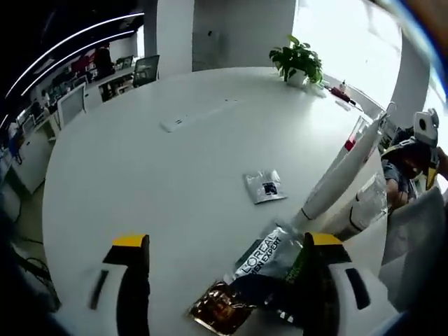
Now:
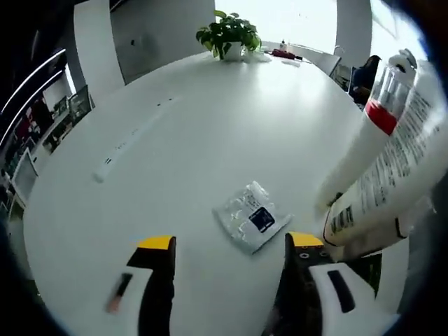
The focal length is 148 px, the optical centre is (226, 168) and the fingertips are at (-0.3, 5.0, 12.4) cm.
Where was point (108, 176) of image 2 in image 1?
[176, 131]
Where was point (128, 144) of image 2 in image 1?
[195, 118]
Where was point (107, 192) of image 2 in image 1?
[173, 140]
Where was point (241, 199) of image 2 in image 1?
[261, 173]
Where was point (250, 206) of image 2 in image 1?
[266, 179]
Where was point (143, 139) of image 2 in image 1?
[210, 119]
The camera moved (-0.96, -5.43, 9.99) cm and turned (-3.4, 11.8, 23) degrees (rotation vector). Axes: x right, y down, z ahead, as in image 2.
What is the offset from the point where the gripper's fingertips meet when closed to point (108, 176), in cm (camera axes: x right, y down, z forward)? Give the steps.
In image 1: (176, 131)
Lens distortion: too large to triangulate
Depth ≈ 19.3 cm
Right of the camera ≈ -20.1 cm
Down from the camera ≈ 1.4 cm
Offset = (right, down, depth) - fingertips = (-20.1, 1.4, 19.3) - (-0.3, 5.0, 12.4) = (-19.8, -3.6, 6.9) cm
Between the fingers? no
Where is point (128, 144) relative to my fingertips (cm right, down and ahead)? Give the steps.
In image 1: (195, 118)
Lens distortion: too large to triangulate
Depth ≈ 24.2 cm
Right of the camera ≈ -19.3 cm
Down from the camera ≈ -4.7 cm
Offset = (right, down, depth) - fingertips = (-19.3, -4.7, 24.2) - (-0.3, 5.0, 12.4) = (-19.0, -9.7, 11.8) cm
Between the fingers? no
